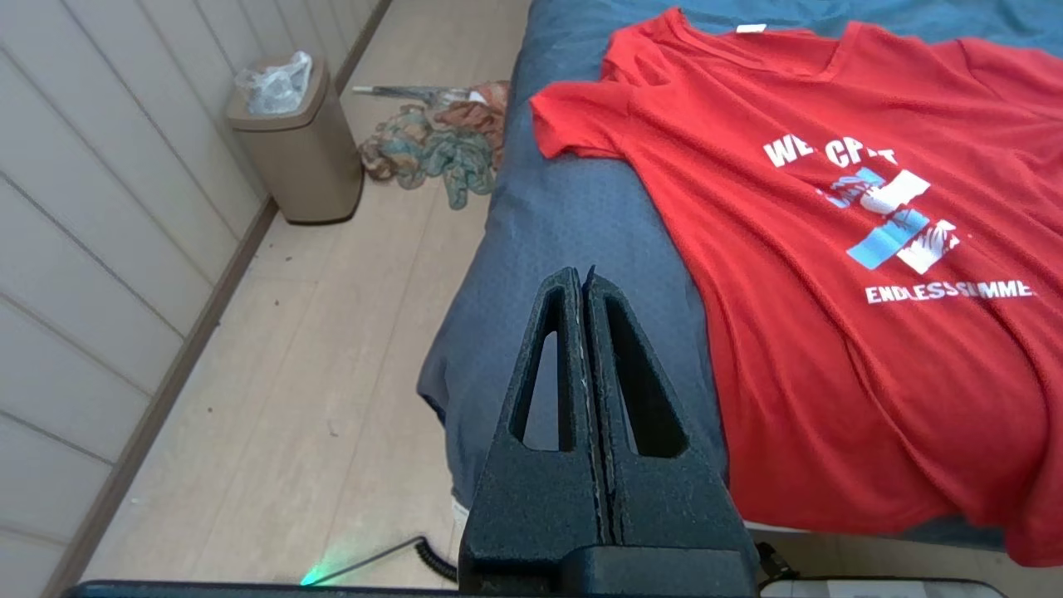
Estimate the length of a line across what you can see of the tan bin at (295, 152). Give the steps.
Actual size ≈ 23.1 cm
Endpoints: (255, 169), (350, 130)
Apparent size = √((350 − 255)² + (169 − 130)²) = 103 px
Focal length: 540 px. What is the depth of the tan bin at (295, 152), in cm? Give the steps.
Distance from the camera = focal length × actual size / apparent size = 540 × 23.1 / 103 = 121.1 cm
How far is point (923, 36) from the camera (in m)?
0.57
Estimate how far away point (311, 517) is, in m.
0.94
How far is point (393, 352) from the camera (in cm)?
112.0
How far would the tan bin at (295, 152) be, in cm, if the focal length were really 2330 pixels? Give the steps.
Distance from the camera = focal length × actual size / apparent size = 2330 × 23.1 / 103 = 522.6 cm
